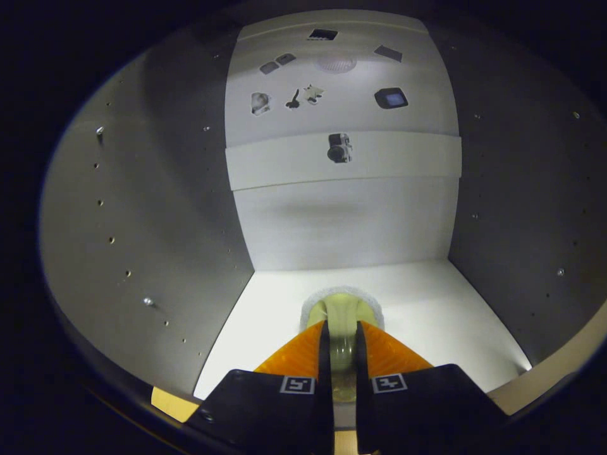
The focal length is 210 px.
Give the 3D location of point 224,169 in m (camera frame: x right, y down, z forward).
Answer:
(-0.111, -0.091, 0.261)

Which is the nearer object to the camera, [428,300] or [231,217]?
[428,300]

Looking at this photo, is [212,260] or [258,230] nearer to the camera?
[212,260]

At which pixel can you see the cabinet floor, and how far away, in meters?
(439, 316), 0.181 meters

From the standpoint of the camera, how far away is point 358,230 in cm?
27.9

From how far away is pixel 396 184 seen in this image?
24.5 centimetres

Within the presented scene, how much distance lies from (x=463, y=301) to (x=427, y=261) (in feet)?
0.36

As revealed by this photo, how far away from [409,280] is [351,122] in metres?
0.26

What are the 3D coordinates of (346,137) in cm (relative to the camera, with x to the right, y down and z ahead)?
(4.8, -12.8, 22.9)

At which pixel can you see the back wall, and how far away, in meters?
(344, 227), 0.280 meters

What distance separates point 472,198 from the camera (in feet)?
0.67

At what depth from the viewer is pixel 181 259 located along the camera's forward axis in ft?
0.58

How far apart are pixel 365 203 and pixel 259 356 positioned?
0.25 m

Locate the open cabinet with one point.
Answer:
(141,208)

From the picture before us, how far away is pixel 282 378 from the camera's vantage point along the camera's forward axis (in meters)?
0.06

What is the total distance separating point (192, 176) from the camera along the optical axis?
19.8 centimetres

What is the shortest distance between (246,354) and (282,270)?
17.2 cm

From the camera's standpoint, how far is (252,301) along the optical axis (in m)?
0.26

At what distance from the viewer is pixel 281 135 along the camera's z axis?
0.24 m
